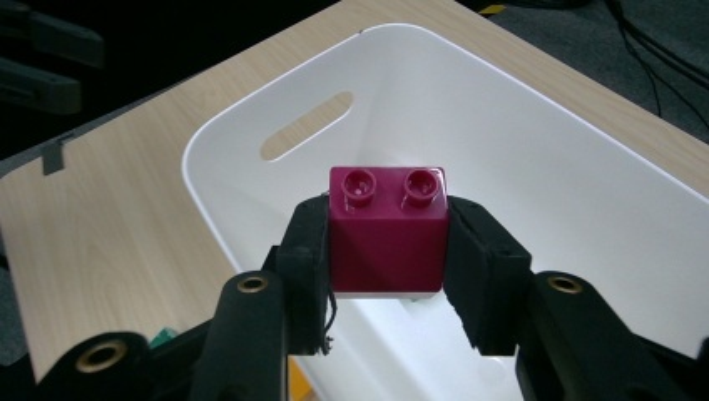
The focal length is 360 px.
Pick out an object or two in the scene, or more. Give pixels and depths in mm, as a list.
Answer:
- dark magenta two-stud plastic brick [385, 229]: 92 mm

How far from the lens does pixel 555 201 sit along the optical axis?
235 mm

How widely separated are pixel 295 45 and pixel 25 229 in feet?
1.182

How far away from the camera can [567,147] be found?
204 millimetres

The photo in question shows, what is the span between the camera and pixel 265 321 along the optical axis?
59 mm

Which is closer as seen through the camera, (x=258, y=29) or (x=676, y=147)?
(x=676, y=147)

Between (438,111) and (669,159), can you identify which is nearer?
(438,111)

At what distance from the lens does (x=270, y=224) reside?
30.4 cm

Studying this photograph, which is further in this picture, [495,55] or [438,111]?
[495,55]

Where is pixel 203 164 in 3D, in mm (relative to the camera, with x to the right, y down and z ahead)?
(-88, -21, 213)

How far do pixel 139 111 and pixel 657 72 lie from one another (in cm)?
156.6

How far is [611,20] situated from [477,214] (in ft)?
5.769

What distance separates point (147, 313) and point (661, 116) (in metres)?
1.473

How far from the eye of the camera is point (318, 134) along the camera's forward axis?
11.01 inches

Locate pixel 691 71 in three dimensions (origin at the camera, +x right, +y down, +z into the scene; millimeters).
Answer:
(1146, -439, 1228)

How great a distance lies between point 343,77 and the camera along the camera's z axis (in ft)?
0.837

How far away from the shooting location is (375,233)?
0.092 meters

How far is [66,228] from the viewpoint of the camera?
1.176 feet
